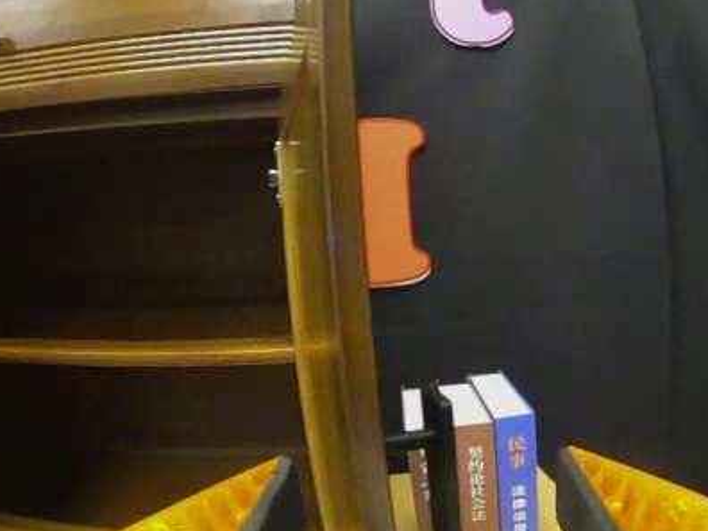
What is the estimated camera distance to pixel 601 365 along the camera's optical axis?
3.426ft

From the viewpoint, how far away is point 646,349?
1041mm

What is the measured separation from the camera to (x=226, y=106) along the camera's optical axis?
45.2 cm

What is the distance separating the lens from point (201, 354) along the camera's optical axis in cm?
49.8

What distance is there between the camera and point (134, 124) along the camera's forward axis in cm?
44.7

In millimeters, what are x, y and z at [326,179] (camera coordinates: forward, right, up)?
(177, -9, 30)

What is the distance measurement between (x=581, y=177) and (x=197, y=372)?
2.679ft

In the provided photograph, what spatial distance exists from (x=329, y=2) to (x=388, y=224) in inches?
33.73

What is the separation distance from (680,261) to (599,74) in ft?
1.540

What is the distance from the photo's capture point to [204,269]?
34.49 inches

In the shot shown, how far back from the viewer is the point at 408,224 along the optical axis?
1.027m

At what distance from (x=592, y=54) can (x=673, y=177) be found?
0.335 m

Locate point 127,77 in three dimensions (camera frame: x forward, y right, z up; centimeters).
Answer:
(42.6, -19.2, 17.0)

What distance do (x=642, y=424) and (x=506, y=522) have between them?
2.172 feet

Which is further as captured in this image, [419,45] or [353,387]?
[419,45]

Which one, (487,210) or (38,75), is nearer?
(38,75)

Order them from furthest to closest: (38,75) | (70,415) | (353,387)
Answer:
(70,415)
(38,75)
(353,387)

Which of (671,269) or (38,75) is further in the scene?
(671,269)

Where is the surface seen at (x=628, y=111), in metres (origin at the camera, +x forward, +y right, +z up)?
(1.020, 0.555, 0.342)

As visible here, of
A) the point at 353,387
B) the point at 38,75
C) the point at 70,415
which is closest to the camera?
the point at 353,387

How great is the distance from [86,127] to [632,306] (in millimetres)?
1006

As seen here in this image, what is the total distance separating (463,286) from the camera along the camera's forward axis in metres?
1.039

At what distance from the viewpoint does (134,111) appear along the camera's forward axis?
17.50 inches
